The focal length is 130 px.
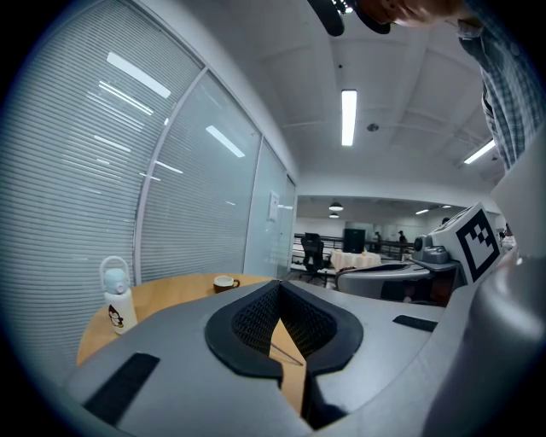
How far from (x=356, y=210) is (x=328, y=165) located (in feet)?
7.754

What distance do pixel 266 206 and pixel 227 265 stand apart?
103.4cm

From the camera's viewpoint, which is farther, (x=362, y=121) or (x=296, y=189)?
(x=296, y=189)

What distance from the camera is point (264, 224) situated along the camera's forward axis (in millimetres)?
1878

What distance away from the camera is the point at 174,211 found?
71.4 cm

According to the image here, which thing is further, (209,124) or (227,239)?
(227,239)

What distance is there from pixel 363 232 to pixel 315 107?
2678 millimetres

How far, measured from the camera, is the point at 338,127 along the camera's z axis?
2.455 meters

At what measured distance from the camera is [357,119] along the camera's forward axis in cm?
209.9

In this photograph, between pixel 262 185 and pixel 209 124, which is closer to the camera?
pixel 209 124

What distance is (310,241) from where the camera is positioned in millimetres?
2486

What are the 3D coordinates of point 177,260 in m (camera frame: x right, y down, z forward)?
(-0.677, 0.297, 0.734)

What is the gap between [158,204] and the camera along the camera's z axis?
0.612 m

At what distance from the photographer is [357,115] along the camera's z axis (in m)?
1.994

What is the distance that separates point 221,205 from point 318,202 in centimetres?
442.5

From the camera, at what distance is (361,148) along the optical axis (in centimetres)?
296.5

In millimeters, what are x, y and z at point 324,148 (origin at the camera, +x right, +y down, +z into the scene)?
(1409, -1984, 3336)

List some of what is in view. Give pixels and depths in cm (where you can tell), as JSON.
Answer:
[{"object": "loop handle", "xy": [101, 270]}, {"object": "brown-and-white coffee cup", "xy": [226, 282], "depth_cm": 56.3}]
